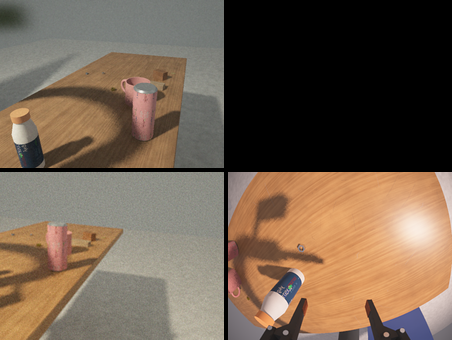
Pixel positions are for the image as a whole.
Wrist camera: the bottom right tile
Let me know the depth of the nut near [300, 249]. 7.1 inches
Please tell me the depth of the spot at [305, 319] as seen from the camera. 11.5 inches
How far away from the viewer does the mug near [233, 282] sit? 9.2 inches
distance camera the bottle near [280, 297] 5.2 inches
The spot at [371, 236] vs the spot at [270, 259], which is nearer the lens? the spot at [371, 236]
